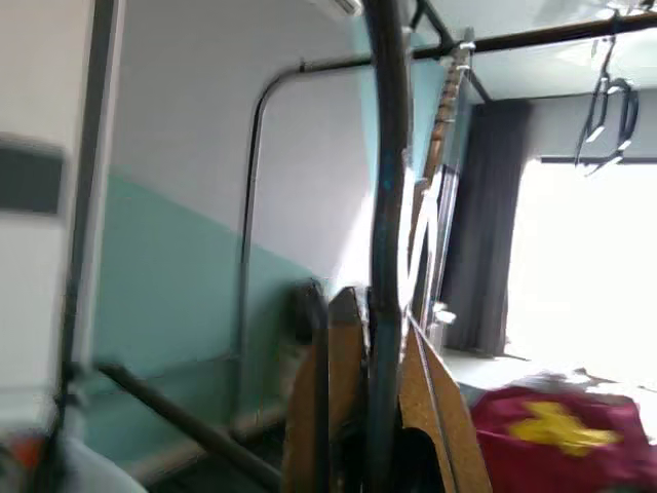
Check whether point (105, 73) lies at a greater depth than point (375, 52). True or false?
=> True
Check whether point (87, 231) lies at a greater depth than point (390, 384). True or false?
=> True
please estimate depth for point (392, 296)
(Unit: metres)
=> 0.065
How far into the scene is point (301, 387), counting from the camera, in metres?
=> 0.077
Given 0.03 m, is point (381, 189) nearer the camera than that? True or false?
=> False
What's the length of the vector from point (301, 387) to point (375, 52), in metres?
=> 0.058
Q: distance between point (392, 296) and point (105, 73), in metres?
=> 0.953
